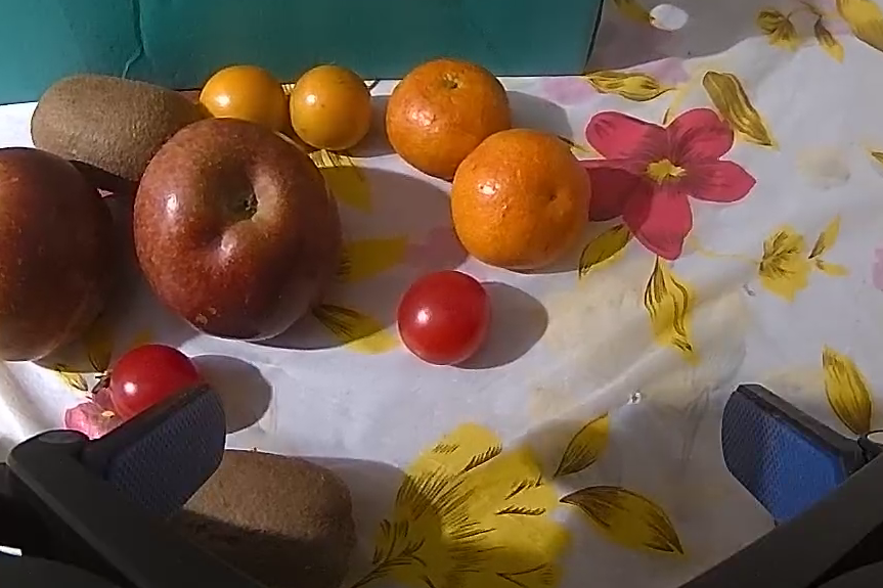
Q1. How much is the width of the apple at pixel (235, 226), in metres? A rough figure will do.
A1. 0.07 metres

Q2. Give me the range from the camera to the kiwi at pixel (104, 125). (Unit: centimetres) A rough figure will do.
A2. 24 centimetres

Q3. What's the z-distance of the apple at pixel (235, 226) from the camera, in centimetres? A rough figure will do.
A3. 21 centimetres

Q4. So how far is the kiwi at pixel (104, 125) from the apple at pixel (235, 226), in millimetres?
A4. 73 millimetres

